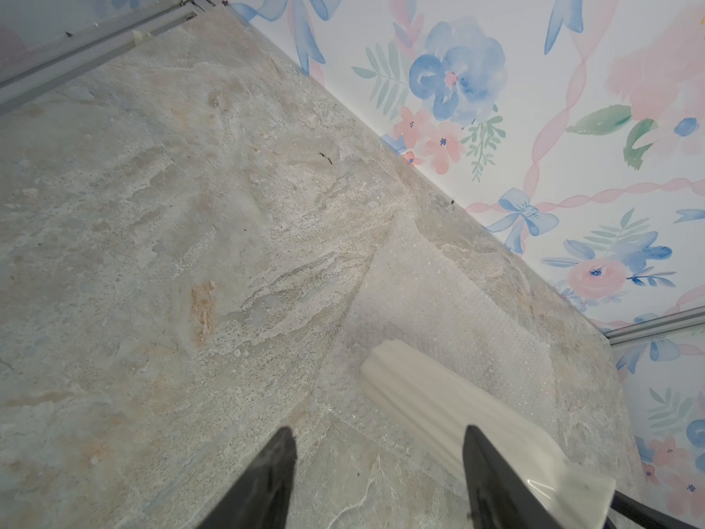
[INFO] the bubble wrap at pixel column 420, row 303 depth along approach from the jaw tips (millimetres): 303
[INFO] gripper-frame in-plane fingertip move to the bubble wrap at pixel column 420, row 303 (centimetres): right 5.9 / down 15.0
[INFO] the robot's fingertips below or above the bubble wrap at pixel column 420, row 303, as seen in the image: below
